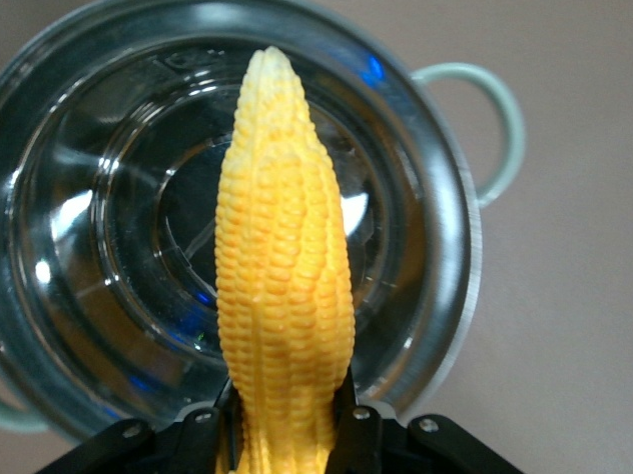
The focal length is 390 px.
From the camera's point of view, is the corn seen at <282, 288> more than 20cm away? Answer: nope
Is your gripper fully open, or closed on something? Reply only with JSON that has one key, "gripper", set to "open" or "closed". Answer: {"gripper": "closed"}
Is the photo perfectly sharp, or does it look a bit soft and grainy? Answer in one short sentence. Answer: The photo looks a bit soft and grainy.
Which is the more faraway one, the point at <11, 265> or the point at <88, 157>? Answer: the point at <88, 157>
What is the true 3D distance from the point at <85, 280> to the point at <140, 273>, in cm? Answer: around 3.7cm
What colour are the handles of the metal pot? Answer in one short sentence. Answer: The handles are pale green.
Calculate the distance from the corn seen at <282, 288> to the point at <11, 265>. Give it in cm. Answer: around 16.6cm
